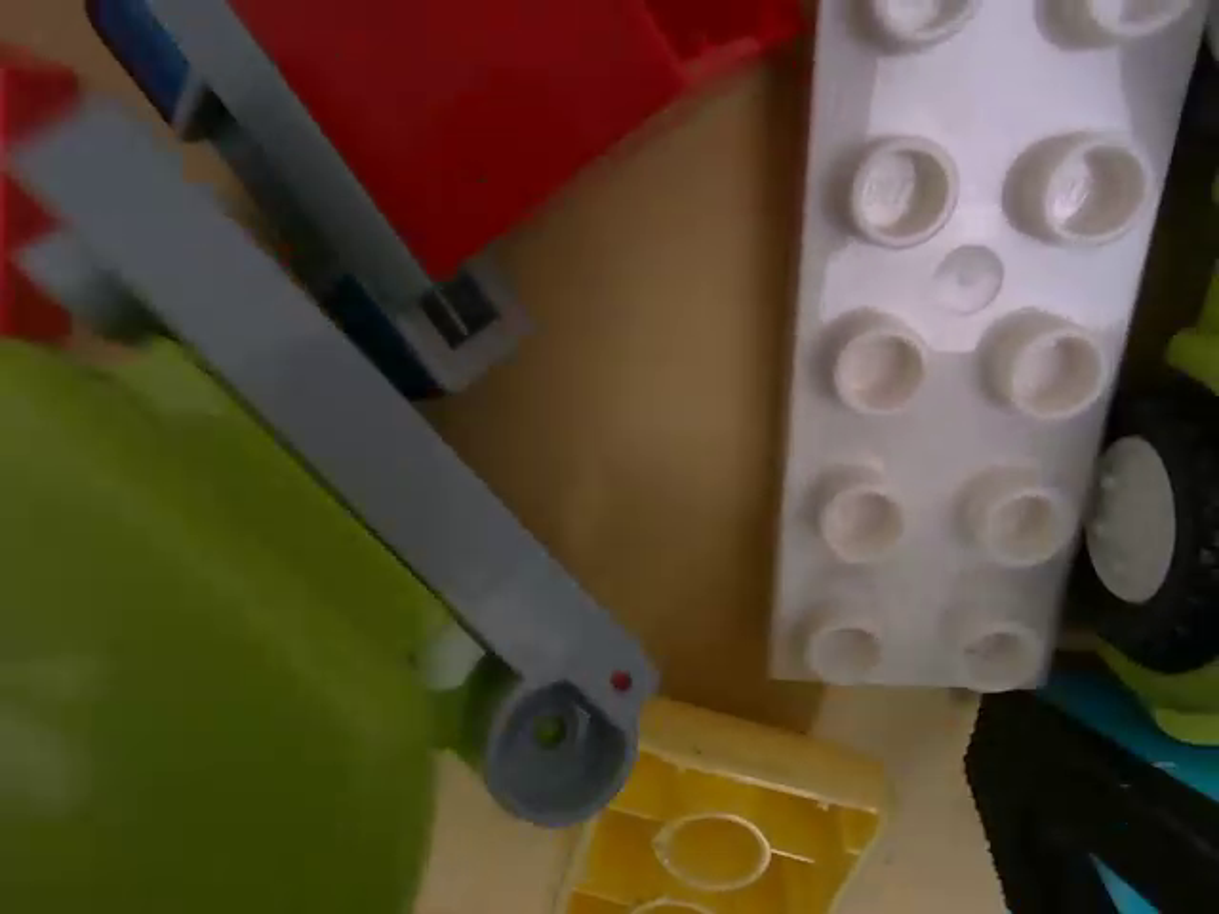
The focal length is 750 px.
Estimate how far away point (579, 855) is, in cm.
9.4
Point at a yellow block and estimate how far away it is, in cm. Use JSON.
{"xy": [732, 810], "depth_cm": 8.9}
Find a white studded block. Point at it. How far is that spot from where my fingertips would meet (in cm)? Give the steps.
Where the fingertips would meet: at (629, 734), depth ≈ 9.5 cm
White studded block: at (953, 362), depth ≈ 7.6 cm
Forward = object depth − fingertip depth = 7.6 − 9.5 = -1.9 cm
Right of the fingertips ≈ 3.3 cm
Down from the fingertips ≈ -4.5 cm
Total distance = √(forward² + right² + down²) = √((-1.9)² + 3.3² + (-4.5)²) = 5.9 cm
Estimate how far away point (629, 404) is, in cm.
8.9
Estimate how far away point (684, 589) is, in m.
0.099
